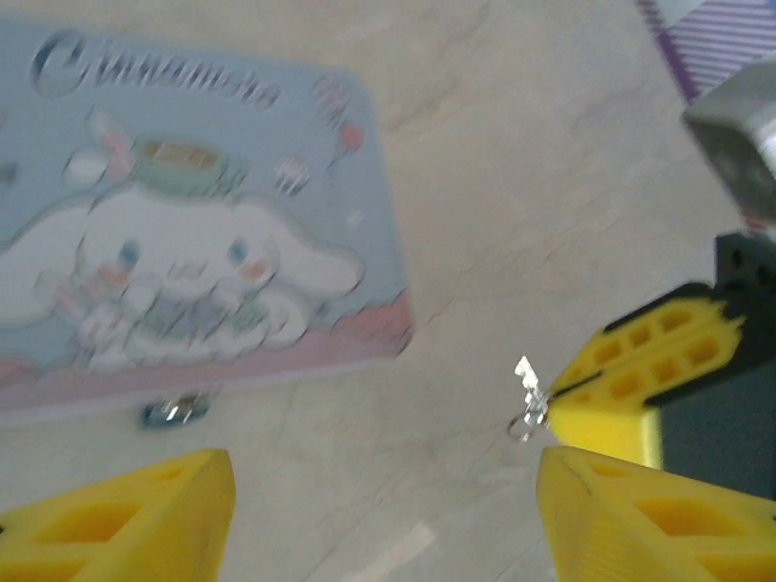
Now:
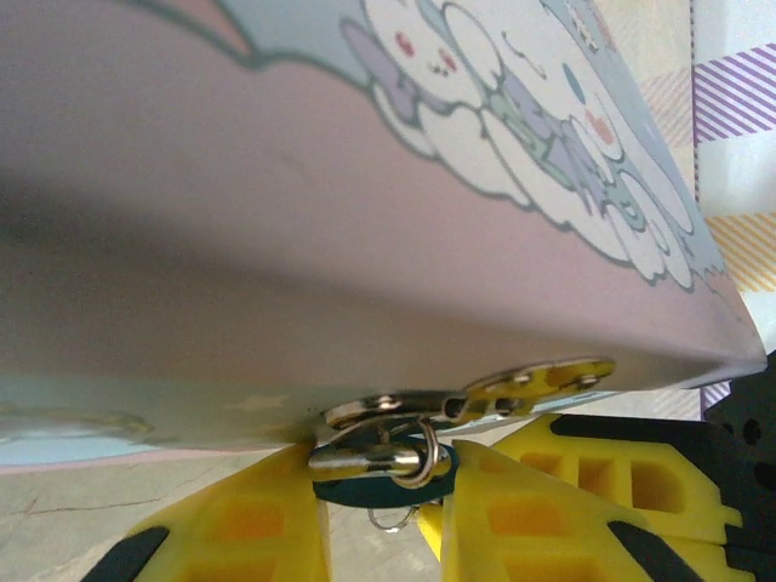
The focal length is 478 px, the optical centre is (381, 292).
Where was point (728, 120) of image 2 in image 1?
[719, 64]
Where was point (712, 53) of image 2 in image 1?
[679, 14]
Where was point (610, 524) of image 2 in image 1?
on the gripper
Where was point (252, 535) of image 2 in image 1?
on the gripper
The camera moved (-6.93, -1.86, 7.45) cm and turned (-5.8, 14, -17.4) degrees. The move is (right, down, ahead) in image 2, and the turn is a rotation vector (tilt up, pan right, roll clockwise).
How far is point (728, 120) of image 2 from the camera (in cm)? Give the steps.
Same point in image 1: (719, 64)
Lens distortion: small
Without the rotation = (719, 64) rotated by (5.8, -14, 17.4) degrees = (629, 126)
Parallax in x = 629 - 728 = -99 px
Pixels from centre = 629 - 381 = 248 px
Depth = (focal length * move right - pixels from centre * move ahead) / parallax = (478 * (-6.93) - 248 * 7.45) / (-99) = (-3312.54 - 1847.6) / (-99) = -5160.14 / (-99) = 52.1 cm
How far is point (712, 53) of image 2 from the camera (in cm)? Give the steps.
Same point in image 1: (679, 14)
Lens distortion: small
Without the rotation = (679, 14) rotated by (5.8, -14, 17.4) degrees = (615, 67)
Parallax in x = 615 - 712 = -97 px
Pixels from centre = 615 - 381 = 234 px
Depth = (focal length * move right - pixels from centre * move ahead) / parallax = (478 * (-6.93) - 234 * 7.45) / (-97) = (-3312.54 - 1743.3) / (-97) = -5055.84 / (-97) = 52.1 cm
